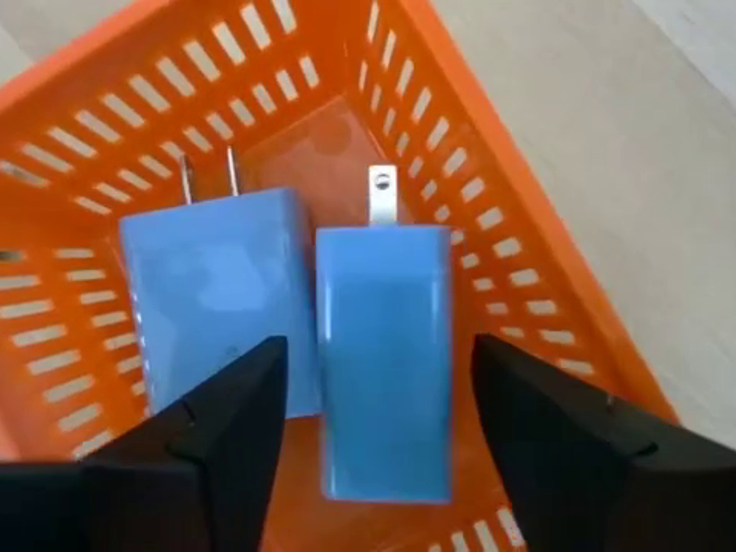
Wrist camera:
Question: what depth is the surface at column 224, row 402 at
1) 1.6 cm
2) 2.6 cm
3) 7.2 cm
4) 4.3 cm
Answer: 3)

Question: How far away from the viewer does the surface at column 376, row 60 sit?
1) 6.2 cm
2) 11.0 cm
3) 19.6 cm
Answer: 2)

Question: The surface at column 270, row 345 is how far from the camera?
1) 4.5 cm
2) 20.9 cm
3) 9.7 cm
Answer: 3)

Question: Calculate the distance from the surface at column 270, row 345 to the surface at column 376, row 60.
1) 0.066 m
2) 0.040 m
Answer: 1)

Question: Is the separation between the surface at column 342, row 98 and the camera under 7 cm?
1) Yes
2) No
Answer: 2)

